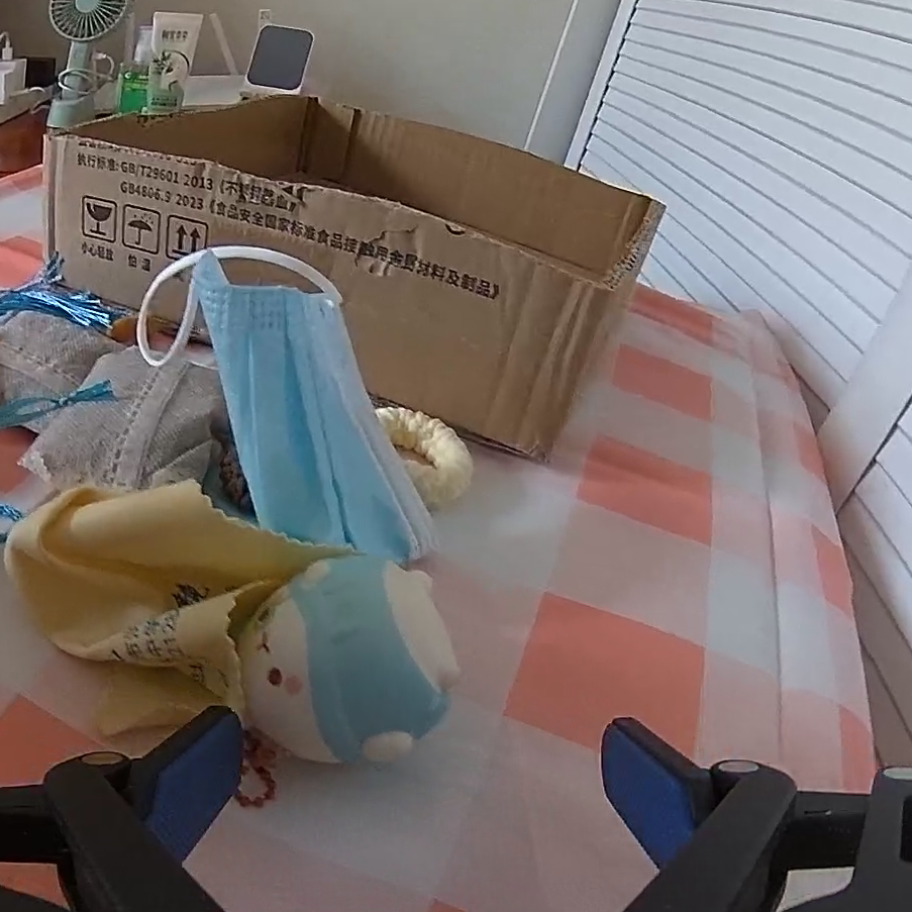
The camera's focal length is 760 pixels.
Trimming one side off the image so that the blue face mask stays in, which side goes, the left or right? right
If a hook dragged the blue face mask horizontally until it lined up with the picture's centre, would it move right or left? right
